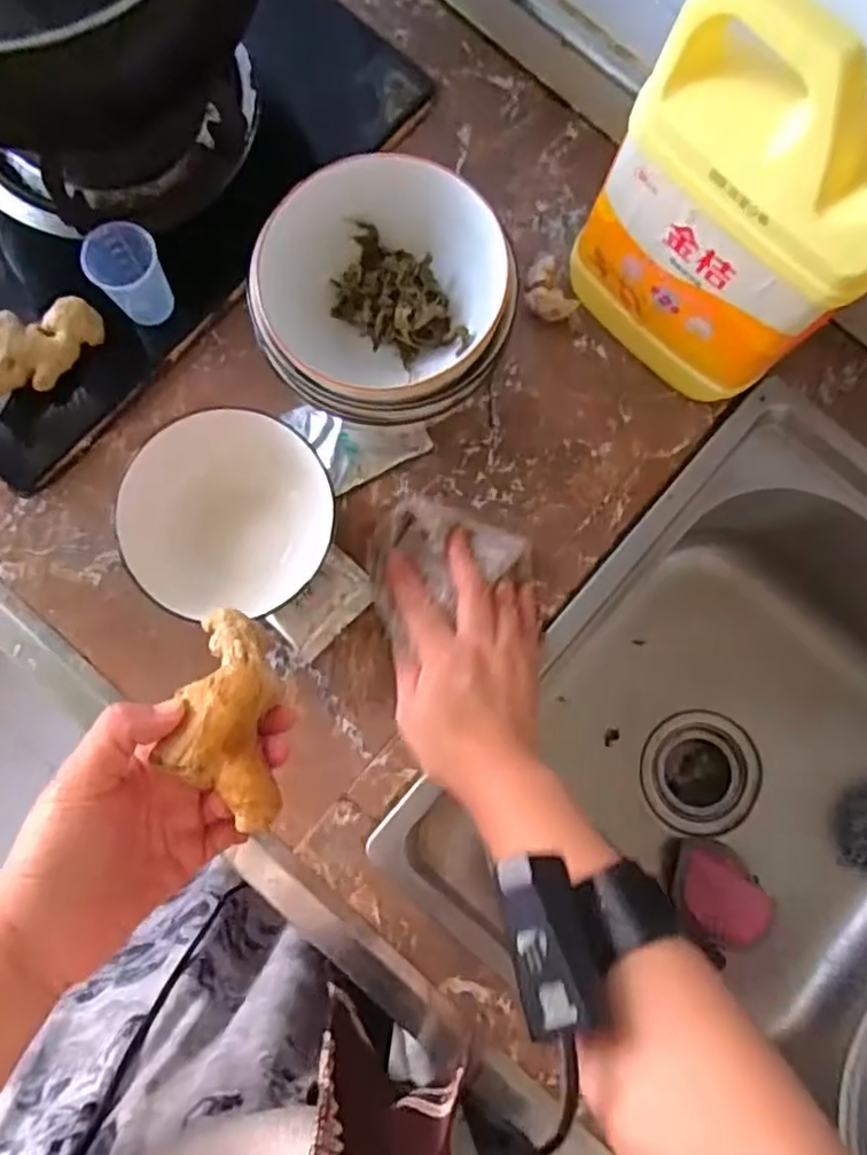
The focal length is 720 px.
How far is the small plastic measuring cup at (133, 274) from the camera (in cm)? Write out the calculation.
Endpoints: (88, 232), (174, 312)
True span ~ 7.4 cm
Span in pixels = sqrt((174 - 88)**2 + (312 - 232)**2) = 117 px
Distance from the camera = focal length * true span / span in pixels = 720 * 7.4 / 117 = 45.5 cm
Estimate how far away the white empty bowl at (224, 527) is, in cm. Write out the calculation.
Endpoints: (115, 514), (334, 514)
True span ~ 13.6 cm
Span in pixels = 334 - 115 = 219 px
Distance from the camera = focal length * true span / span in pixels = 720 * 13.6 / 219 = 44.7 cm
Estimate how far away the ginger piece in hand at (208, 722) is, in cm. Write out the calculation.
Endpoints: (239, 611), (239, 833)
True span ~ 9.9 cm
Span in pixels = 833 - 611 = 222 px
Distance from the camera = focal length * true span / span in pixels = 720 * 9.9 / 222 = 32.1 cm
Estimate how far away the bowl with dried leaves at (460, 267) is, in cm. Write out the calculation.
Endpoints: (380, 153), (380, 424)
True span ~ 16.1 cm
Span in pixels = 424 - 153 = 271 px
Distance from the camera = focal length * true span / span in pixels = 720 * 16.1 / 271 = 42.8 cm
